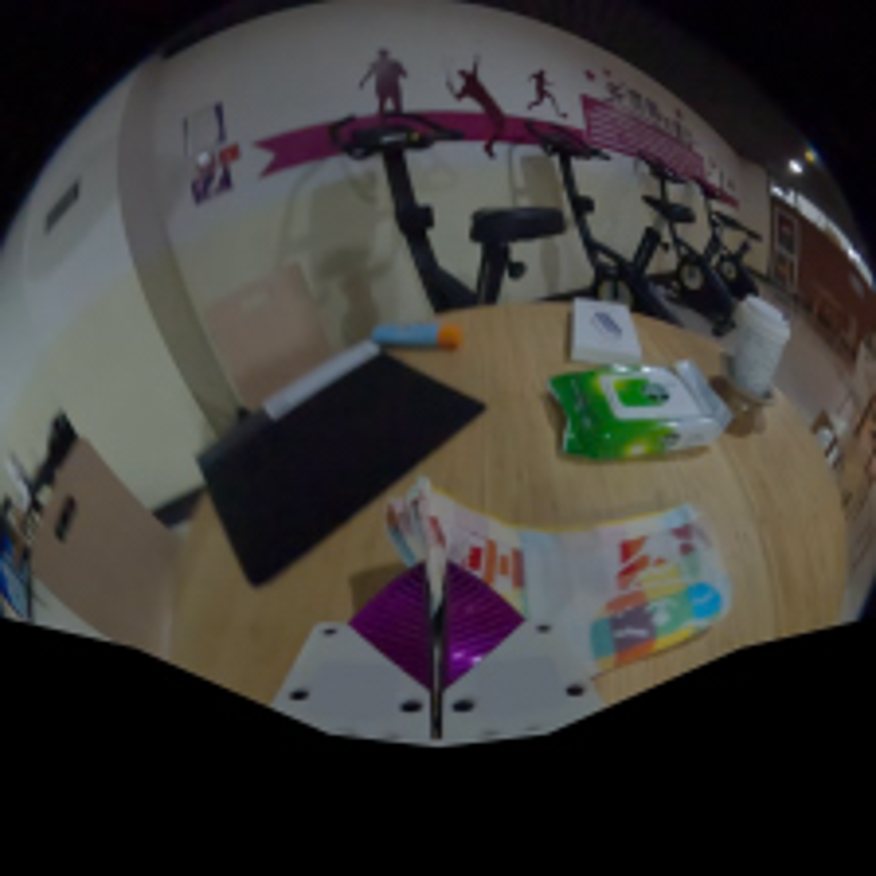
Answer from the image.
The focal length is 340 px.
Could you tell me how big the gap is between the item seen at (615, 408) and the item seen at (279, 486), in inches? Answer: 3.1 inches
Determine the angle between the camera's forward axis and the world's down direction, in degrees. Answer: 47 degrees
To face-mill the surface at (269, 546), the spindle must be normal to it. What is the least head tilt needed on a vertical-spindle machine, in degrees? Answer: 2 degrees
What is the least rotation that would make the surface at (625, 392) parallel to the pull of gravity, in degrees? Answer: 85 degrees
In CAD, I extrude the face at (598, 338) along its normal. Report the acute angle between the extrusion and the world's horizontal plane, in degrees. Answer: 87 degrees
